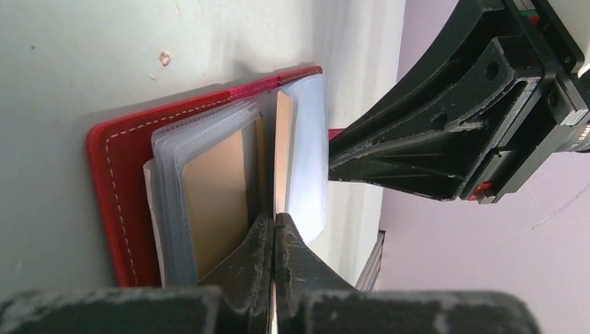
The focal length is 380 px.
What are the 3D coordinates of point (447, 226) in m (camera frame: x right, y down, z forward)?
(0.261, 0.103, 0.660)

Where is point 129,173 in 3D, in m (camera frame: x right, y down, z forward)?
(-0.040, 0.002, 0.092)

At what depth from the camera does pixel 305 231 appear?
190 mm

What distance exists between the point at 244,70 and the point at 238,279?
86 millimetres

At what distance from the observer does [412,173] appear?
0.22 metres

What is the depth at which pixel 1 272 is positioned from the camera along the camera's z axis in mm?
67

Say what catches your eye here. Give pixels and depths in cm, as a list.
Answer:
- open card holder [122,167]: 8.9 cm

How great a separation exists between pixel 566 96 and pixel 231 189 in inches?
5.08

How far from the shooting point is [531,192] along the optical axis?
604 mm

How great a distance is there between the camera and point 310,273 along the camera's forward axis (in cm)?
8.8

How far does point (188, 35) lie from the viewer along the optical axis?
0.362ft

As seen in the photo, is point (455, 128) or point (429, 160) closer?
point (455, 128)

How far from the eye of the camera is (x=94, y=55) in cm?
8.1

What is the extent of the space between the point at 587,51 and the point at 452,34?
54 mm

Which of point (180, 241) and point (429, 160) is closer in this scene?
point (180, 241)

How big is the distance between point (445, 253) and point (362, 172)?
520 mm

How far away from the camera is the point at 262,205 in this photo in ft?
0.49

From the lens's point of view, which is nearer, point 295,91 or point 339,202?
point 295,91
